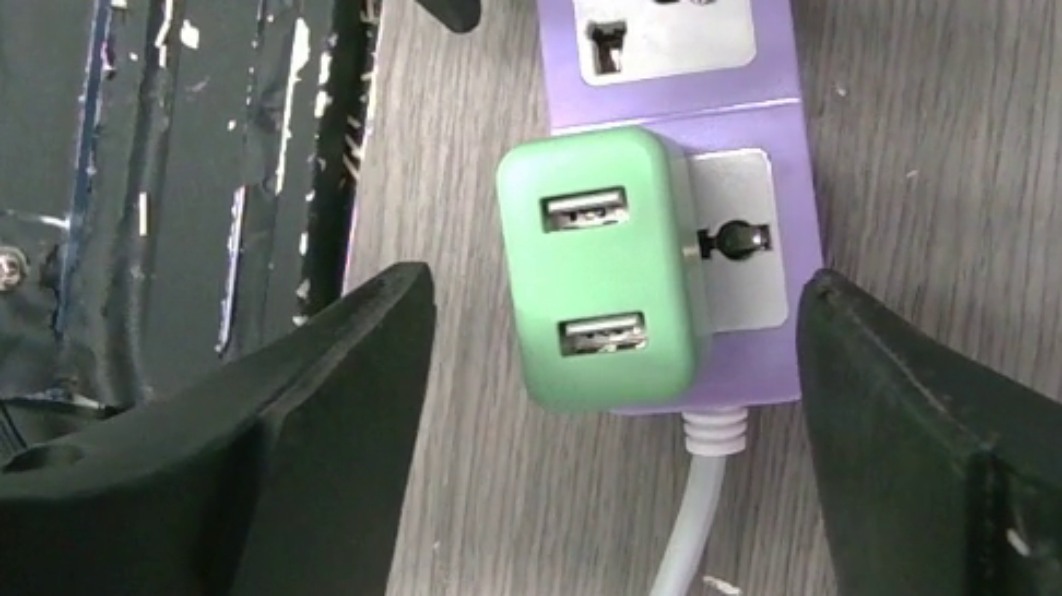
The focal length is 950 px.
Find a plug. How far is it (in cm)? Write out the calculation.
Location: (595, 199)
Endpoints: (587, 134), (623, 407)
Span in the image = sqrt((623 - 587)^2 + (407 - 134)^2) = 275 px
Physical span: about 3.9 cm
Distance = focal length * physical span / span in the image = 950 * 3.9 / 275 = 13.5 cm
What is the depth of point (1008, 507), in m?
0.07
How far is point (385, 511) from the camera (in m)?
0.12
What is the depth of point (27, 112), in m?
0.23
